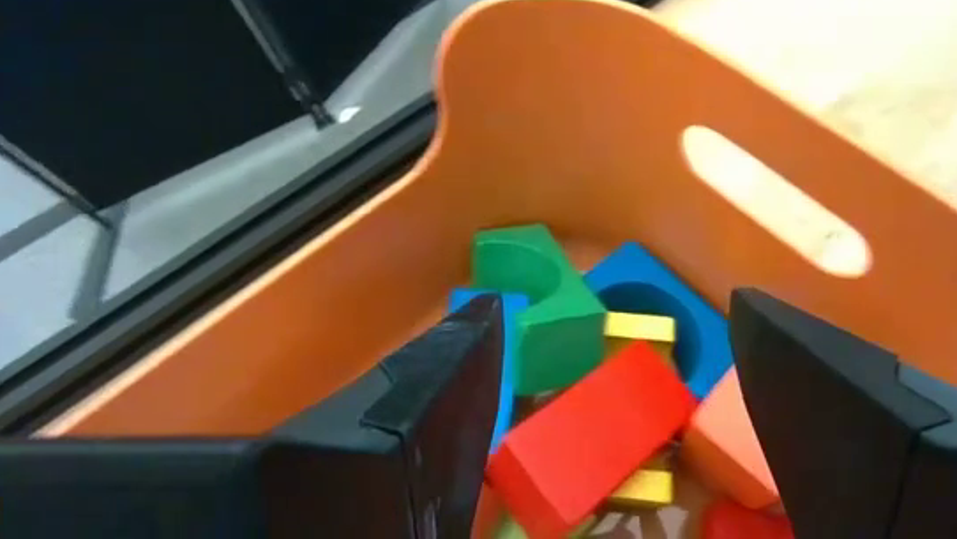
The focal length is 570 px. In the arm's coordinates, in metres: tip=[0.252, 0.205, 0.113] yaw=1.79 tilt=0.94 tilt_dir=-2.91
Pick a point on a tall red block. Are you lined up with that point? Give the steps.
Tall red block: at (567, 456)
Going straight down, the gripper lands at: (601, 422)
Offset right in the image ≈ -0.010 m
Offset up in the image ≈ -0.010 m
Image right, in the arm's axes = (cos(yaw), sin(yaw)) = (cos(1.79), sin(1.79)) = (-0.217, 0.976)
Image up, in the arm's axes = (-sin(yaw), cos(yaw)) = (-0.976, -0.217)
Move = offset right * image right + offset up * image up = -0.010 * (-0.217, 0.976) + (-0.010) * (-0.976, -0.217) = (0.012, -0.008) m
Goal = tip + move = (0.252, 0.205) + (0.012, -0.008) = (0.264, 0.197) m
Length of the move = sqrt(0.012^2 + (-0.008)^2) = 0.014 m
Lined up (within 0.02 m)? 0.014 < 0.02, so yes
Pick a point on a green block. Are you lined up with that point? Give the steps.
Green block: at (521, 264)
Going straight down, the gripper lands at: (601, 422)
Offset right in the image ≈ -0.027 m
Offset up in the image ≈ 0.059 m
Image right, in the arm's axes = (cos(yaw), sin(yaw)) = (cos(1.79), sin(1.79)) = (-0.217, 0.976)
Image up, in the arm's axes = (-sin(yaw), cos(yaw)) = (-0.976, -0.217)
Move = offset right * image right + offset up * image up = -0.027 * (-0.217, 0.976) + 0.059 * (-0.976, -0.217) = (-0.052, -0.039) m
Goal = tip + move = (0.252, 0.205) + (-0.052, -0.039) = (0.200, 0.166) m
Length of the move = sqrt((-0.052)^2 + (-0.039)^2) = 0.065 m
Lined up (within 0.02 m)? 0.065 >= 0.02, so no
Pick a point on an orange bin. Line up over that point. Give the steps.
Orange bin: at (576, 87)
Going straight down, the gripper lands at: (601, 422)
Offset right in the image ≈ -0.006 m
Offset up in the image ≈ 0.089 m
Image right, in the arm's axes = (cos(yaw), sin(yaw)) = (cos(1.79), sin(1.79)) = (-0.217, 0.976)
Image up, in the arm's axes = (-sin(yaw), cos(yaw)) = (-0.976, -0.217)
Move = offset right * image right + offset up * image up = -0.006 * (-0.217, 0.976) + 0.089 * (-0.976, -0.217) = (-0.086, -0.025) m
Goal = tip + move = (0.252, 0.205) + (-0.086, -0.025) = (0.166, 0.180) m
Length of the move = sqrt((-0.086)^2 + (-0.025)^2) = 0.090 m
Lined up to begin with (within 0.02 m)? 0.090 >= 0.02, so no
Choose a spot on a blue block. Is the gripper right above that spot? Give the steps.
Blue block: at (634, 283)
Going straight down, the gripper lands at: (601, 422)
Offset right in the image ≈ 0.014 m
Offset up in the image ≈ 0.051 m
Image right, in the arm's axes = (cos(yaw), sin(yaw)) = (cos(1.79), sin(1.79)) = (-0.217, 0.976)
Image up, in the arm's axes = (-sin(yaw), cos(yaw)) = (-0.976, -0.217)
Move = offset right * image right + offset up * image up = 0.014 * (-0.217, 0.976) + 0.051 * (-0.976, -0.217) = (-0.053, 0.003) m
Goal = tip + move = (0.252, 0.205) + (-0.053, 0.003) = (0.199, 0.208) m
Length of the move = sqrt((-0.053)^2 + 0.003^2) = 0.053 m
Lined up (within 0.02 m)? 0.053 >= 0.02, so no
